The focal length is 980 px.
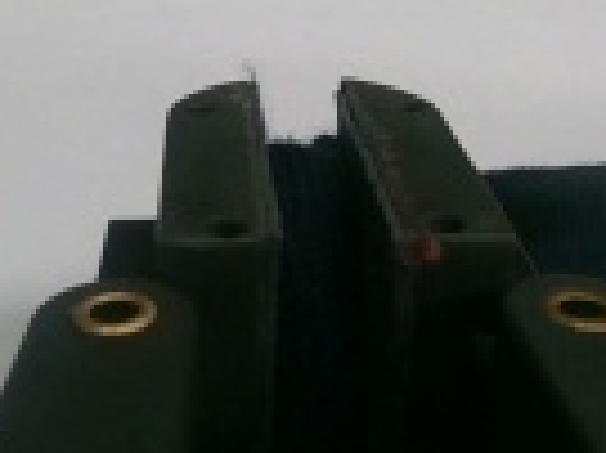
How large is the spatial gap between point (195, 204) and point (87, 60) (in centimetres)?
14.6

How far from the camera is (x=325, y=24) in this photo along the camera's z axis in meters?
0.25

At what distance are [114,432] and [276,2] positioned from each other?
200 mm

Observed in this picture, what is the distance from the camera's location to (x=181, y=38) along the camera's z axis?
0.24 metres

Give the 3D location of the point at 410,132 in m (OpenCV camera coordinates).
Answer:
(0.011, -0.010, 0.105)

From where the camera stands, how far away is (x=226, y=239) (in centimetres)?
8.4

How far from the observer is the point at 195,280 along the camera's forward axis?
8.3cm

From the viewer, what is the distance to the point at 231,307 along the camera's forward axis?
3.30 inches

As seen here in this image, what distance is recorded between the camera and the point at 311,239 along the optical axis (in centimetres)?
10.7

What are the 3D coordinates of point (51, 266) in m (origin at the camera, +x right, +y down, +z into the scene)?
(-0.051, 0.008, 0.192)

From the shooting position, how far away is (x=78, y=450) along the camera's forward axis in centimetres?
6.2

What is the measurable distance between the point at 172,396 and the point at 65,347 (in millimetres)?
10

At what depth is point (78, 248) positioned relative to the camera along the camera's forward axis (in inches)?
7.71

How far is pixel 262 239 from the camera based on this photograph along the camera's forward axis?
0.08 metres

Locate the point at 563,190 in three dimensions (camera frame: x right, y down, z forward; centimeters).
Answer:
(5.5, -0.8, 21.2)
